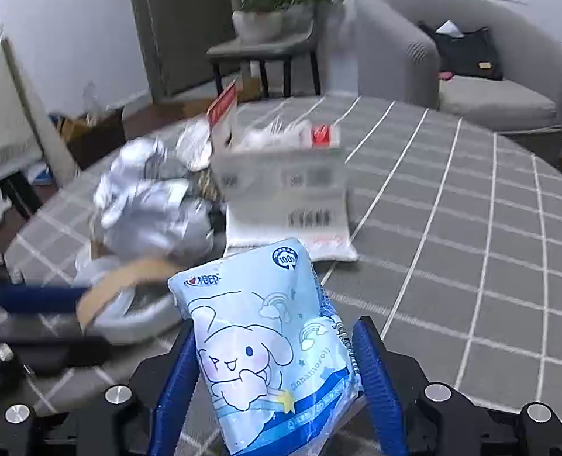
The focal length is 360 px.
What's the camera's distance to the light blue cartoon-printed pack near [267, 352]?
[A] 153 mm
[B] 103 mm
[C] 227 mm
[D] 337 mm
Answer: [B] 103 mm
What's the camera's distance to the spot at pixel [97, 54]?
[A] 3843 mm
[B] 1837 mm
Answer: [B] 1837 mm
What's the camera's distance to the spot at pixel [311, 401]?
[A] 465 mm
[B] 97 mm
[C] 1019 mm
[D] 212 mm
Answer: [B] 97 mm
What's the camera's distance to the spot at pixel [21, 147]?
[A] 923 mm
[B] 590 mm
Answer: [B] 590 mm
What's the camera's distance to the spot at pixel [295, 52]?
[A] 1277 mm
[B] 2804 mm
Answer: [A] 1277 mm
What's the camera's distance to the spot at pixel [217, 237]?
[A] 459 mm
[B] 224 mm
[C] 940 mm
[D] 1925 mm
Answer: [B] 224 mm
